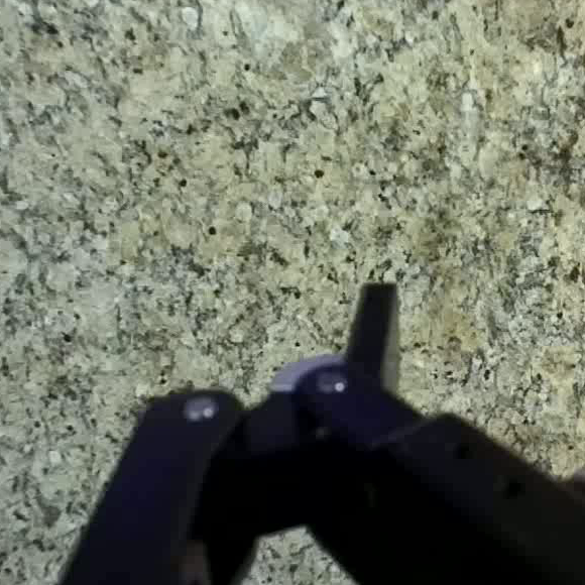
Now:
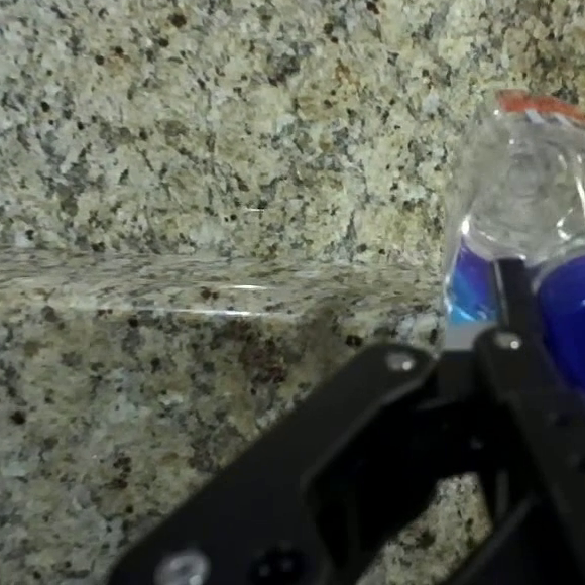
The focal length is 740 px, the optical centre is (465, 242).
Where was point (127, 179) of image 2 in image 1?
hidden
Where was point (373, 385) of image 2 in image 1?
on the gripper
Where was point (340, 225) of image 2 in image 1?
hidden
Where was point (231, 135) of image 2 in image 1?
hidden
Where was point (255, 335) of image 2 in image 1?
out of view
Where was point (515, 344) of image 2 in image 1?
on the gripper
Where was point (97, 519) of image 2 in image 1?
out of view
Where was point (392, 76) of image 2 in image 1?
hidden
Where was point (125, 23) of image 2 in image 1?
hidden
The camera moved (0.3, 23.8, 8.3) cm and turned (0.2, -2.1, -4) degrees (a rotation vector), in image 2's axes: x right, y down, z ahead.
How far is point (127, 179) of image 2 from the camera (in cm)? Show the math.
Match in image 1: hidden, so can't triangulate
Depth ≈ 42.2 cm
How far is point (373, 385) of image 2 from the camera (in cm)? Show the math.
Match in image 1: it moves with the camera, so can't triangulate
Depth ≈ 11.4 cm
